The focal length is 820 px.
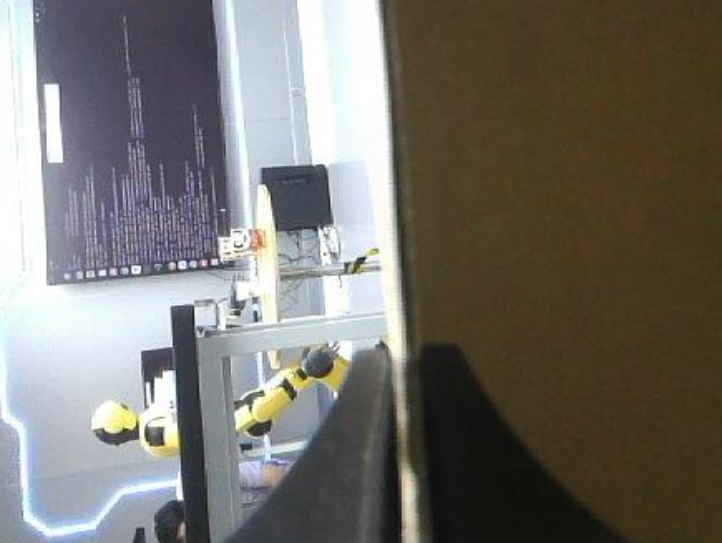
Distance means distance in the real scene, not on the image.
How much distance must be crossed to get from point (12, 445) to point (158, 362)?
0.761 metres

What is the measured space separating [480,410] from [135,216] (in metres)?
3.357

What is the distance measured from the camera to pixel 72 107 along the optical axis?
325.7 centimetres

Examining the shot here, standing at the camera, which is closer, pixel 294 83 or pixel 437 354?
pixel 437 354

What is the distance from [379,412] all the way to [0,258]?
3477mm

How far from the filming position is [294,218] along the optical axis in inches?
113.08

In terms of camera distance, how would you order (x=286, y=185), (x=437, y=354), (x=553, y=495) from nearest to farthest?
(x=553, y=495), (x=437, y=354), (x=286, y=185)

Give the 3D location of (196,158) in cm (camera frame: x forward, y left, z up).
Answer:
(334.4, 66.8, 46.1)

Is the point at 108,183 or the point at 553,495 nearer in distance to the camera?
the point at 553,495

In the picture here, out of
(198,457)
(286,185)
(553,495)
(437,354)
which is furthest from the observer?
(286,185)

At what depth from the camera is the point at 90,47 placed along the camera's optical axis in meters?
3.253

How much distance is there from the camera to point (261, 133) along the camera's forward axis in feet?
11.179

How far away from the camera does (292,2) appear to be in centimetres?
340.9

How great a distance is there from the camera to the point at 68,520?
3.385 meters

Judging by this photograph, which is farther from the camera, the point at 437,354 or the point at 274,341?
the point at 274,341

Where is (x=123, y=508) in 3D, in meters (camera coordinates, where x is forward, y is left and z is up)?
(3.409, 0.927, -0.924)

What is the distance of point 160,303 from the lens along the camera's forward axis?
337.7 cm

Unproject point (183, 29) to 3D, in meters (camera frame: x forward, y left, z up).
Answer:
(3.311, 0.725, 0.990)

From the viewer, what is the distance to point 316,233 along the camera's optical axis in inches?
115.01

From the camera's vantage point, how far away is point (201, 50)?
131.08 inches

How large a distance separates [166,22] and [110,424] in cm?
169.2

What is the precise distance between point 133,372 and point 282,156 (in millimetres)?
1049

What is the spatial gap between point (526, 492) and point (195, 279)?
11.142 feet
